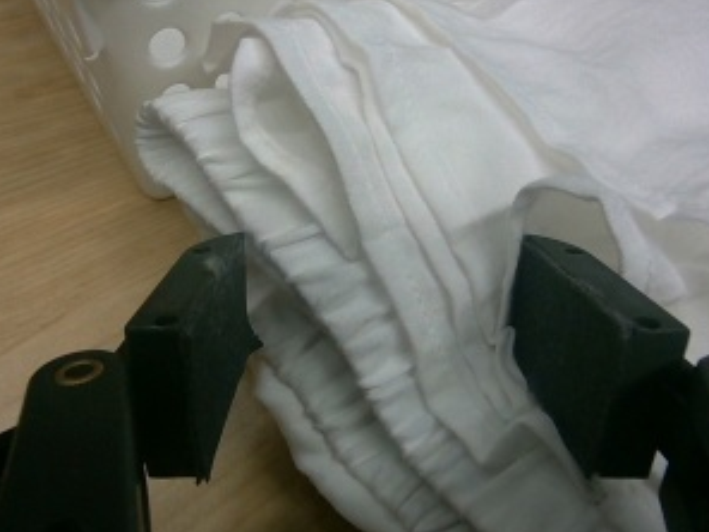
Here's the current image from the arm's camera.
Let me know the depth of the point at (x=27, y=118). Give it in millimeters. 169
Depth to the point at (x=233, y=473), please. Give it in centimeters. 11.7
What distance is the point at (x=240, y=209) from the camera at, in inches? 4.2
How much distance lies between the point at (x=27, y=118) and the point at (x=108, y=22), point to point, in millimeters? 66
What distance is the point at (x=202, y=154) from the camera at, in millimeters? 112
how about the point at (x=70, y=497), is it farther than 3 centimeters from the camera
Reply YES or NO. YES.
